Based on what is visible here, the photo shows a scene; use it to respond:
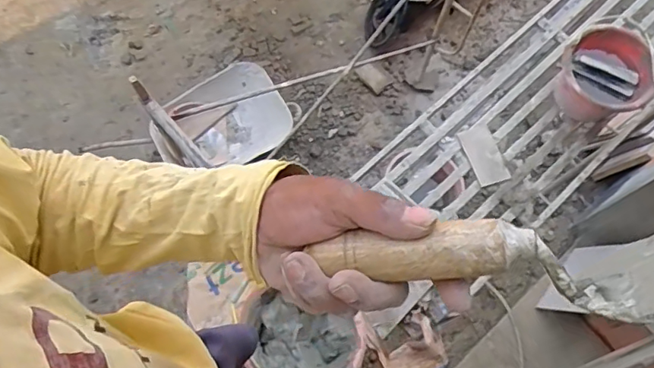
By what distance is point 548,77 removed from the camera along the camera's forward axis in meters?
1.67

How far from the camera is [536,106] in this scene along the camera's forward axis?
1642 millimetres

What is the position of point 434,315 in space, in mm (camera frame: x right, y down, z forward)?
(281, 347, 1365)

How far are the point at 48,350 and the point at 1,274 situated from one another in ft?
0.17

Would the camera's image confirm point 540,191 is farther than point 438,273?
Yes

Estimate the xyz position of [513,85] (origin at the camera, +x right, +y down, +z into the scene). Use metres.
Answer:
(0.615, -0.326, 1.707)

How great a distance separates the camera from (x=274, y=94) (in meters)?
2.19

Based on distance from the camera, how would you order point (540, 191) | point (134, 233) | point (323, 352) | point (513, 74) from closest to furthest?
point (134, 233)
point (323, 352)
point (540, 191)
point (513, 74)

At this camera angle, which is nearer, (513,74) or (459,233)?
(459,233)

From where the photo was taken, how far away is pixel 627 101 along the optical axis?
1475 millimetres

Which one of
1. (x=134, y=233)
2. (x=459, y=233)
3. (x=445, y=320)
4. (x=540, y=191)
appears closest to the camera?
(x=459, y=233)

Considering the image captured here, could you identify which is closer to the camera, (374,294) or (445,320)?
(374,294)

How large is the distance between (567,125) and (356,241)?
1475 mm

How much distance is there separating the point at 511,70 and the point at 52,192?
1.62 m

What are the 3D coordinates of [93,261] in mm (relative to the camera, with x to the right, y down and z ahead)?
(-179, 60, 389)

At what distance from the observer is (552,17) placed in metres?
1.83

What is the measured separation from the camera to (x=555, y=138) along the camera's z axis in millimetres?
1579

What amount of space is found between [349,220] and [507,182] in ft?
4.45

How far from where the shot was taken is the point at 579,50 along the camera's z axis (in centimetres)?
153.3

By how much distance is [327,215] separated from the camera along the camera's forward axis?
30.1cm

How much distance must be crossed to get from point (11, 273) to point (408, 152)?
1385 millimetres

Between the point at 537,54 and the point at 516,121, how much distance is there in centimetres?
27.5

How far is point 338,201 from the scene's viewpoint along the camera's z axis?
0.30 metres
